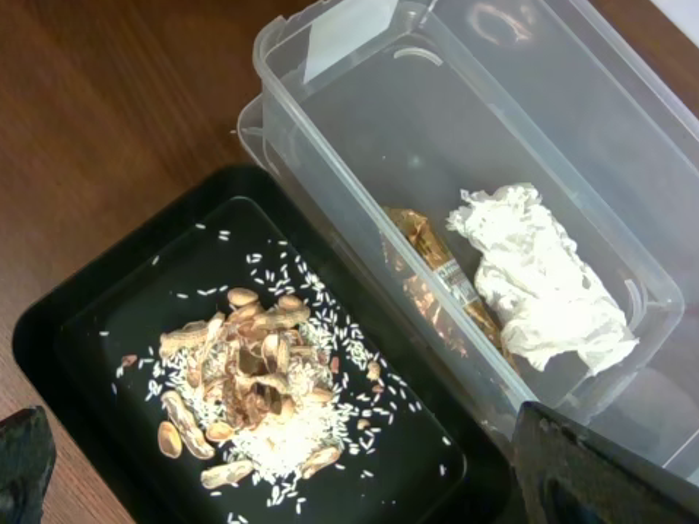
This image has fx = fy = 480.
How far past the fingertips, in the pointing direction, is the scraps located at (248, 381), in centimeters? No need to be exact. 17 cm
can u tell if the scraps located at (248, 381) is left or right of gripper left
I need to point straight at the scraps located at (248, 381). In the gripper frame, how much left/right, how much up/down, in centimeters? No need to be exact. 2 cm left, 13 cm down
